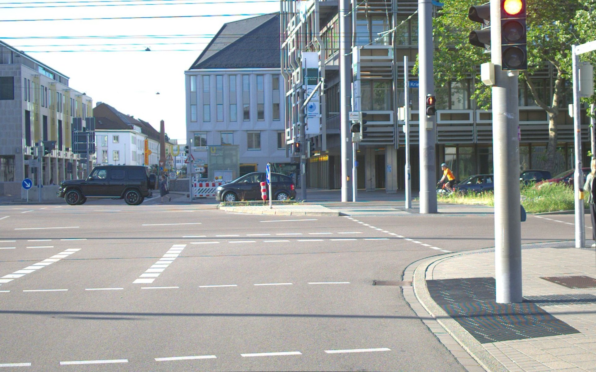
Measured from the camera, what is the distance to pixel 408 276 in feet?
47.6

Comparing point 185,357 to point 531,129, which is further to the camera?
point 531,129

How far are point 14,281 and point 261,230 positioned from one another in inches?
416

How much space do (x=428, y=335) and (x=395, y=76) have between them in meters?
56.9

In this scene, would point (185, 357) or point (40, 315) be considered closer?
point (185, 357)

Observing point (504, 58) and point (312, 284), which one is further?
point (504, 58)

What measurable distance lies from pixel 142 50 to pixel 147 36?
2.99 metres

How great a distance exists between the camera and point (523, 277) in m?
13.8

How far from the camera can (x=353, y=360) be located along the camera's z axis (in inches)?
326

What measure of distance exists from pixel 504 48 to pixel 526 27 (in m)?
4.09

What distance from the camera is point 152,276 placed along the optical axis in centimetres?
1442

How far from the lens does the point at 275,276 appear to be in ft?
47.3

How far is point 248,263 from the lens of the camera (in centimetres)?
1622

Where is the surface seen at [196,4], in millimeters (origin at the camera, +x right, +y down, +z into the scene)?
(-3193, -5687, 34139)

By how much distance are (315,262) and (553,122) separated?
177ft

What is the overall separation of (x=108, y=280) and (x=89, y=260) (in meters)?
3.38

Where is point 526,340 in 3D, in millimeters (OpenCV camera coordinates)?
(1954, 1336, 9029)

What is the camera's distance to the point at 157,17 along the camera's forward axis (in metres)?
36.8

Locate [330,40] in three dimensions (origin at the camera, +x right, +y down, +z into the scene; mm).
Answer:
(2168, -8901, 66919)

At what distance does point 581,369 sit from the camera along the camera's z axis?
7.76m

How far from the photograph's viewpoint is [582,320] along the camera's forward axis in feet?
33.5

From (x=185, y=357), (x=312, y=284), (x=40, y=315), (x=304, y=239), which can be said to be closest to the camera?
(x=185, y=357)

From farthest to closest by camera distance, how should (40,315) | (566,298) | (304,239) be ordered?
1. (304,239)
2. (566,298)
3. (40,315)
